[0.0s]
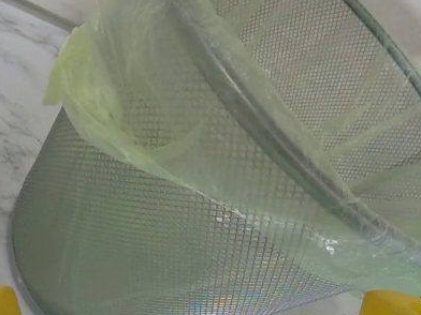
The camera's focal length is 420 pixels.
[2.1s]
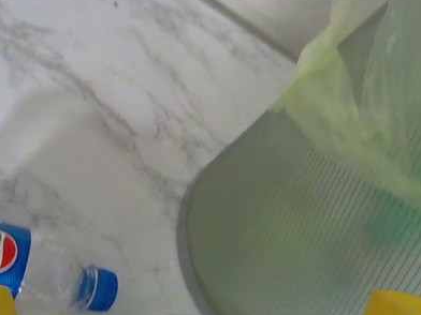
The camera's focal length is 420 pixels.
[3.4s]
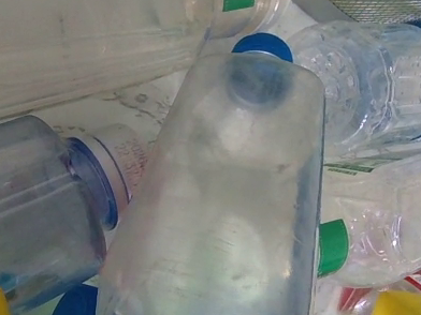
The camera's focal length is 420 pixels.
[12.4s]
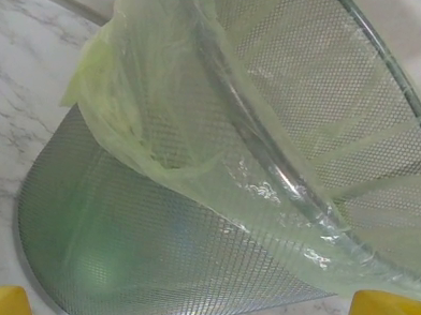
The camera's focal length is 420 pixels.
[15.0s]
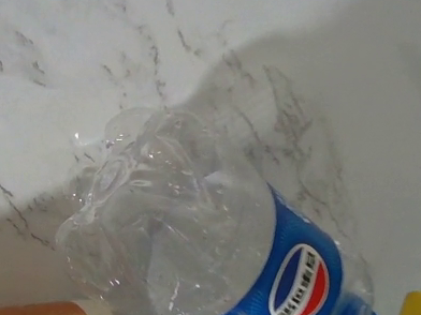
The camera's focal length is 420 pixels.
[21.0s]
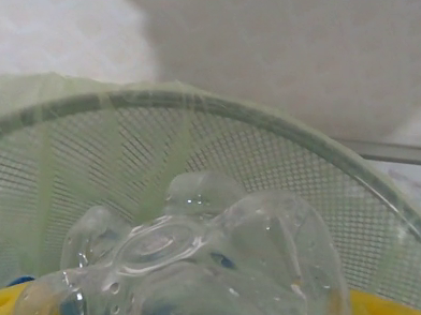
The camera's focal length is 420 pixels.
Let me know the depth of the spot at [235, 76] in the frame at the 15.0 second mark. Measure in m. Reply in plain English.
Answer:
Measured from the camera, the spot at [235, 76] in the frame at the 15.0 second mark is 0.182 m away.
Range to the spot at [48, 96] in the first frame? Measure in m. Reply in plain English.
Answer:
As far as I can tell, the spot at [48, 96] in the first frame is 0.247 m from the camera.
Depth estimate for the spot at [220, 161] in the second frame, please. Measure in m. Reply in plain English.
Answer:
The picture puts the spot at [220, 161] in the second frame at a depth of 0.363 m.
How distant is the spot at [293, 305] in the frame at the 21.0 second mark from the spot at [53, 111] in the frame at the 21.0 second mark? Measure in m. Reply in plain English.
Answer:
The 3D distance between the spot at [53, 111] in the frame at the 21.0 second mark and the spot at [293, 305] in the frame at the 21.0 second mark comes to 0.117 m.
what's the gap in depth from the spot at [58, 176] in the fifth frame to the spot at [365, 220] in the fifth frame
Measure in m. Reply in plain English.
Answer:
The range offset of the spot at [365, 220] in the fifth frame beyond the spot at [58, 176] in the fifth frame is 0.081 m.
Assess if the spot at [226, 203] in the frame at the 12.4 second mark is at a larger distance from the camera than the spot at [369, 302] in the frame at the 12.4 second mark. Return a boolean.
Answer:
true
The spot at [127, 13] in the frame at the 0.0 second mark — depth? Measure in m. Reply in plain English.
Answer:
The camera sees the spot at [127, 13] in the frame at the 0.0 second mark at a depth of 0.168 m.
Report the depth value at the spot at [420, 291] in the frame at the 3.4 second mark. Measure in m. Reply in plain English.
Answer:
The spot at [420, 291] in the frame at the 3.4 second mark lies at roughly 0.221 m from the camera.
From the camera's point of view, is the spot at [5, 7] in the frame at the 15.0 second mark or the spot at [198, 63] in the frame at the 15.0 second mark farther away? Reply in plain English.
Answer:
From the camera's viewpoint, the farther of the spot at [198, 63] in the frame at the 15.0 second mark and the spot at [5, 7] in the frame at the 15.0 second mark is the spot at [198, 63] in the frame at the 15.0 second mark.
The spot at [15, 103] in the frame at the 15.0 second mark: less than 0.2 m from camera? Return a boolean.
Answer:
true
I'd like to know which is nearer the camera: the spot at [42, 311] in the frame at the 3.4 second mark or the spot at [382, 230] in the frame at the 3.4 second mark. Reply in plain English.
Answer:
Looking at the spot at [42, 311] in the frame at the 3.4 second mark and the spot at [382, 230] in the frame at the 3.4 second mark, the camera sits closer to the spot at [42, 311] in the frame at the 3.4 second mark.
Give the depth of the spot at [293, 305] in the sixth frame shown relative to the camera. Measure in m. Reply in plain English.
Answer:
In camera coordinates, the spot at [293, 305] in the sixth frame shown has a depth of 0.090 m.
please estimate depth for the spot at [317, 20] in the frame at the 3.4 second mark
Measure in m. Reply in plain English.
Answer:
The depth of the spot at [317, 20] in the frame at the 3.4 second mark is 0.248 m.
